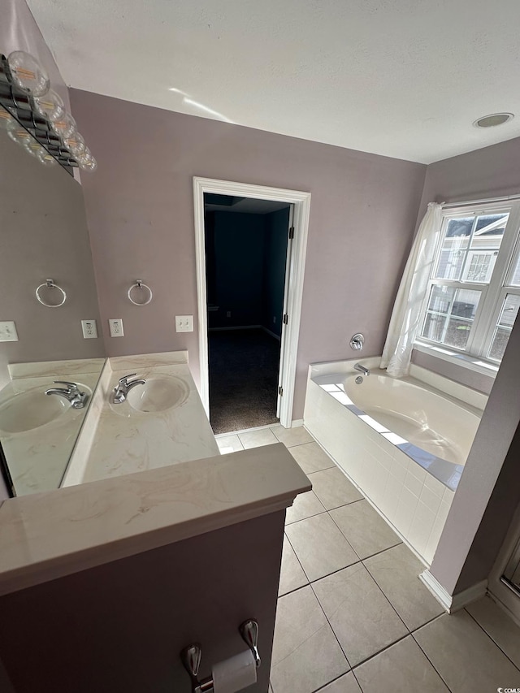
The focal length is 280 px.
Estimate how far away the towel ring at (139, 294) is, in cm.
181.3
